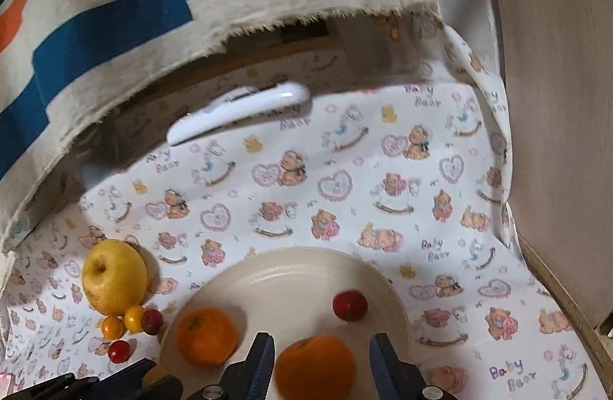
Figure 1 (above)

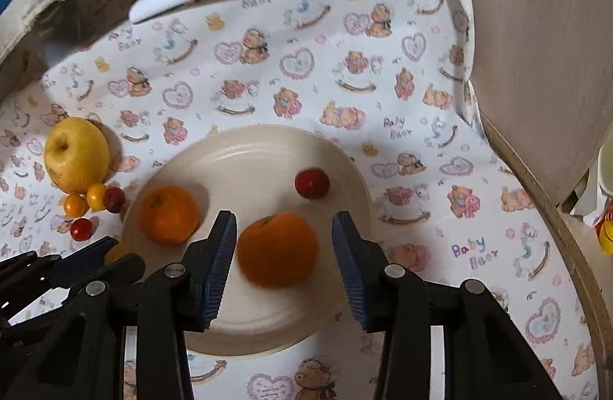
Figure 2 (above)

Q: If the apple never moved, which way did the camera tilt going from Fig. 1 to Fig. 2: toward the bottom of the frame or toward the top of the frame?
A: toward the bottom of the frame
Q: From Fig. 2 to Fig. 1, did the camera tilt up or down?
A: up
